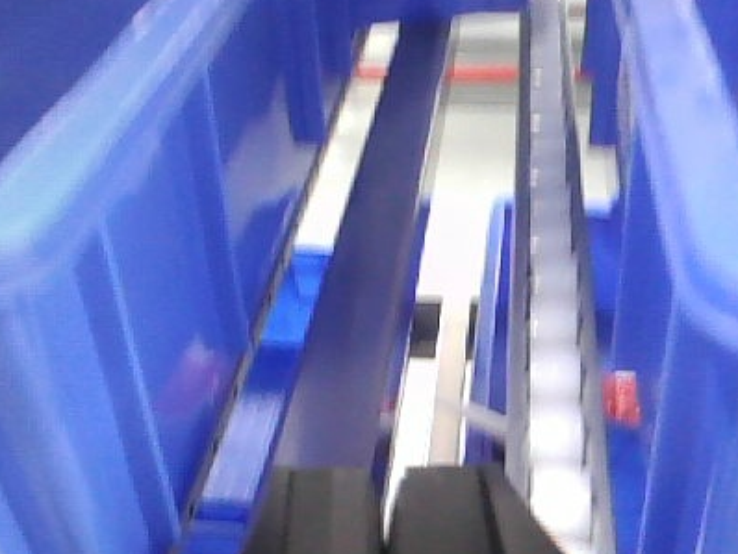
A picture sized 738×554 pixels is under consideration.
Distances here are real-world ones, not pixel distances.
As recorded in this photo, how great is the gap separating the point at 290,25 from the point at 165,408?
0.236 metres

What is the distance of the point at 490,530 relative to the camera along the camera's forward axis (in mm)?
97

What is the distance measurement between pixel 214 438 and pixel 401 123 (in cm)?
24.7

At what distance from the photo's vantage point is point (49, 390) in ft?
0.760

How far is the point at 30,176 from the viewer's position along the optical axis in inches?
8.27

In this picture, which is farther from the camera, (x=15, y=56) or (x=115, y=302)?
(x=15, y=56)

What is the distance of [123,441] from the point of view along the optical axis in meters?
0.276

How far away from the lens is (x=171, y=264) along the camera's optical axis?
0.996ft

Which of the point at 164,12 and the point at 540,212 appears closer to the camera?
the point at 164,12

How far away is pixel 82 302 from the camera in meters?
0.238

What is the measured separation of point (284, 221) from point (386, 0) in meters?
0.242

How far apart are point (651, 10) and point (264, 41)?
19.1cm

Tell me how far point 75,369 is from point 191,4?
0.125 metres

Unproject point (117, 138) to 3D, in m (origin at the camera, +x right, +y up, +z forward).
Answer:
(-0.062, 0.035, 0.230)

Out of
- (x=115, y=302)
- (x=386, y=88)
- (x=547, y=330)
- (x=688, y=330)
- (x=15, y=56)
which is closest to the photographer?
(x=688, y=330)

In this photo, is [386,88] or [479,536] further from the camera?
[386,88]

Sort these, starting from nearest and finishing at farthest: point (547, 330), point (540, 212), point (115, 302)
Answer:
1. point (115, 302)
2. point (547, 330)
3. point (540, 212)

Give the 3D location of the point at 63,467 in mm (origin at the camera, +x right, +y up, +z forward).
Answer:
(-82, -51, 247)

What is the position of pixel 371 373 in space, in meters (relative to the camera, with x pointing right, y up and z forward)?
(0.001, -0.038, 0.359)

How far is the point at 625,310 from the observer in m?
0.336

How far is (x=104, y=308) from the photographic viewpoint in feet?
0.811

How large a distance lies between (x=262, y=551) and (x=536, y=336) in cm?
33.0

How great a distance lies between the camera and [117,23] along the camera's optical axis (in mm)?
639
